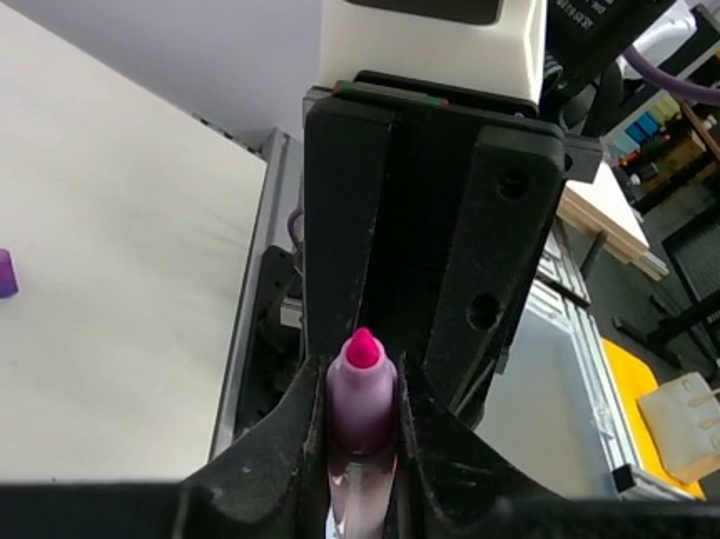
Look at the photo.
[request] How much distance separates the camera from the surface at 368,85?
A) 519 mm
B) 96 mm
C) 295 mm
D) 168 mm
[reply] D
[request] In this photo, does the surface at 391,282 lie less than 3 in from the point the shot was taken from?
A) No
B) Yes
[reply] A
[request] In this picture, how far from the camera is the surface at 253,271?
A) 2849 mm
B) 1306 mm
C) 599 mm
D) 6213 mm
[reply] C
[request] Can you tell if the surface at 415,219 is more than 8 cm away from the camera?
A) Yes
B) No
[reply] A
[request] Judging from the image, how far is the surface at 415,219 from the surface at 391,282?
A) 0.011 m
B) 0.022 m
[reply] B
